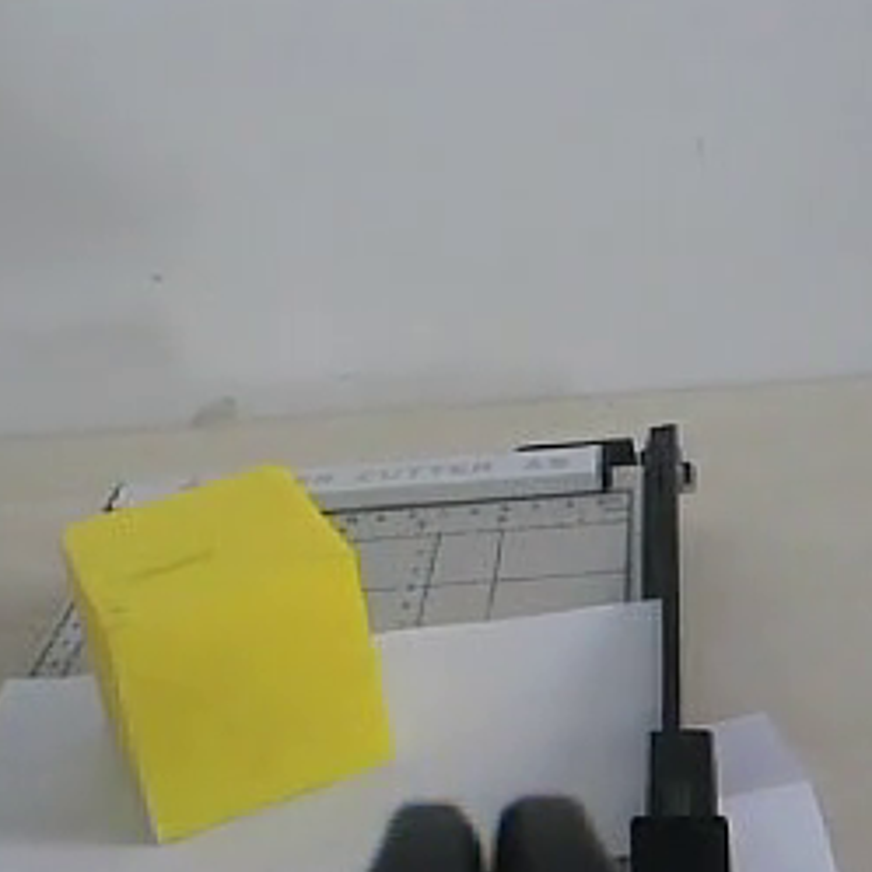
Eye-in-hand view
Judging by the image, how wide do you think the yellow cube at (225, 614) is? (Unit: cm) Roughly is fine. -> 6cm
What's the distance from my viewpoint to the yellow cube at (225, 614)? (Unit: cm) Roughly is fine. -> 40cm
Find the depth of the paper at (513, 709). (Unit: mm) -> 444mm
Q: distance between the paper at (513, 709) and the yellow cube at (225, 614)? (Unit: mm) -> 85mm
